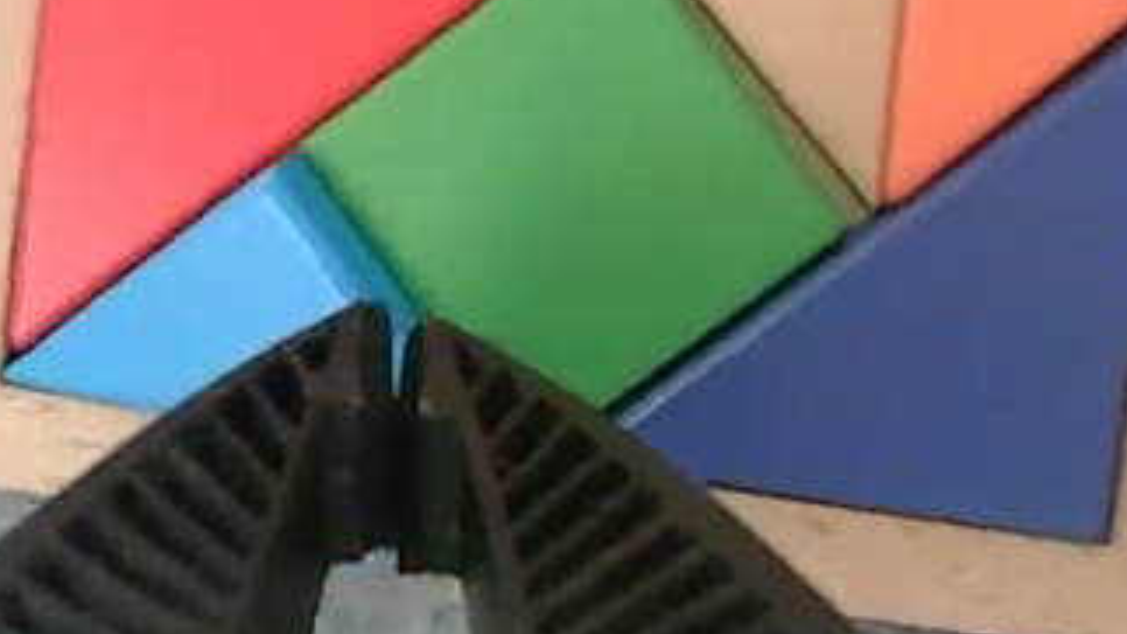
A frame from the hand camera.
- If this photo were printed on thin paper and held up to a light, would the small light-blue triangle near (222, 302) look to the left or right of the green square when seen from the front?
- Left
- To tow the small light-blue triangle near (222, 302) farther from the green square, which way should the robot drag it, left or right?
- Left
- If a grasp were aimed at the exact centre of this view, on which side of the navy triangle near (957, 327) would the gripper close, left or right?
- Left
